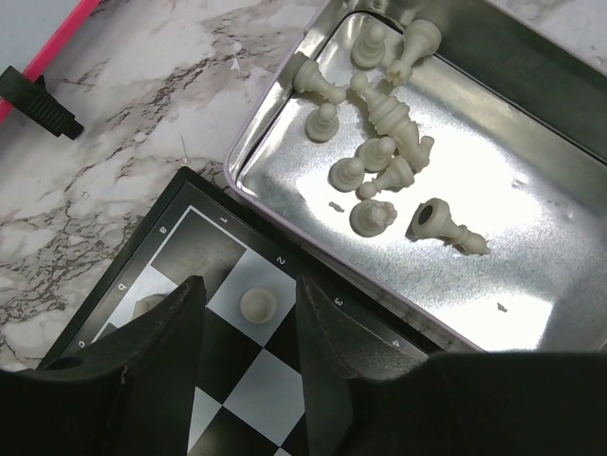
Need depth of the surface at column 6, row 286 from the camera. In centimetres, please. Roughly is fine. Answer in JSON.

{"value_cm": 19}

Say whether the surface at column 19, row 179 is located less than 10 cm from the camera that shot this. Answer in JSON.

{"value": false}

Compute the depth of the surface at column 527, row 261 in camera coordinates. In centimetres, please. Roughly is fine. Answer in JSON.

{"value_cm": 21}

